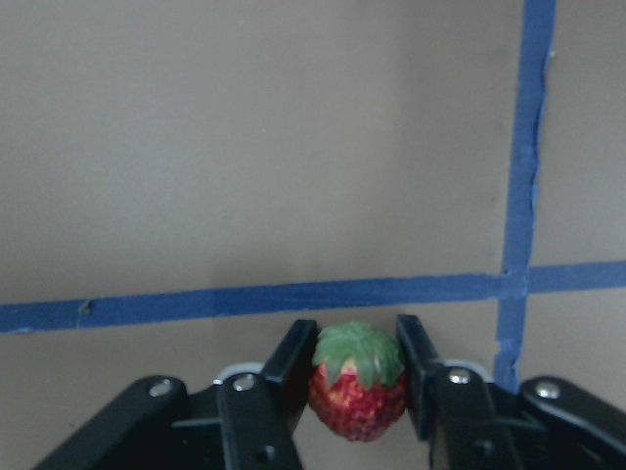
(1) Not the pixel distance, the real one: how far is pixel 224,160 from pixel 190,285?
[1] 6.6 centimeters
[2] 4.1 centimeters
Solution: [2]
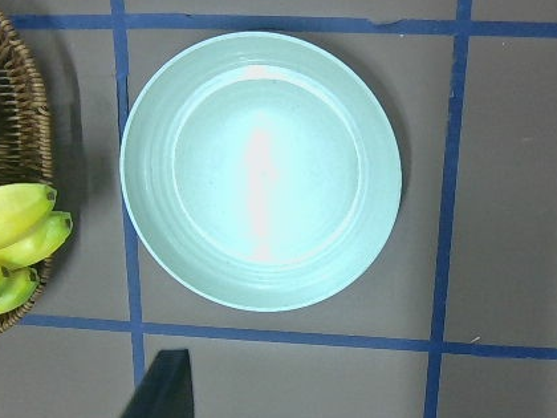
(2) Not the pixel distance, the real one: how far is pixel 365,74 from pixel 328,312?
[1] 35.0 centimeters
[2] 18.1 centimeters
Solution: [2]
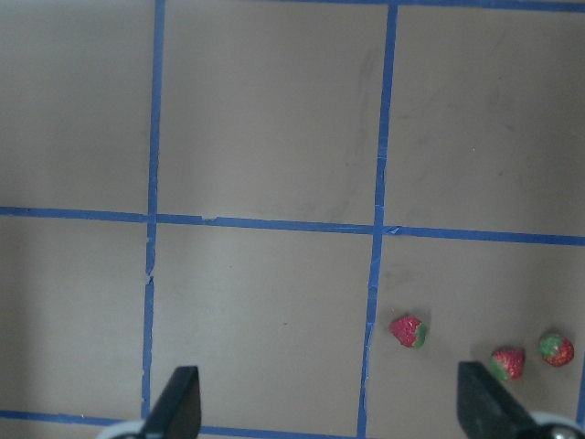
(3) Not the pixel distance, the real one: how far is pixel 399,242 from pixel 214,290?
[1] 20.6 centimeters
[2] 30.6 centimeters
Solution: [1]
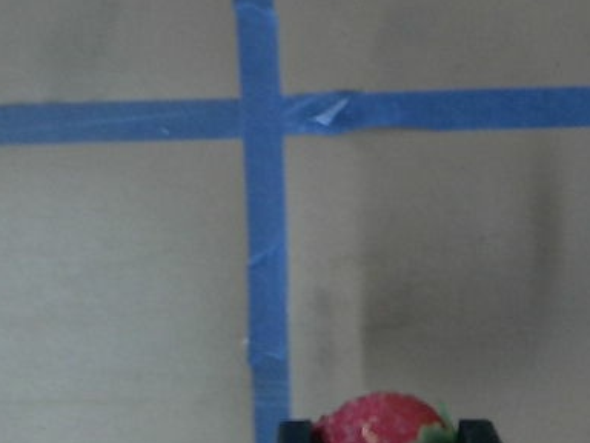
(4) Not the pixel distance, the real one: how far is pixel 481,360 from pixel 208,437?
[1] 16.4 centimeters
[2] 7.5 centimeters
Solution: [2]
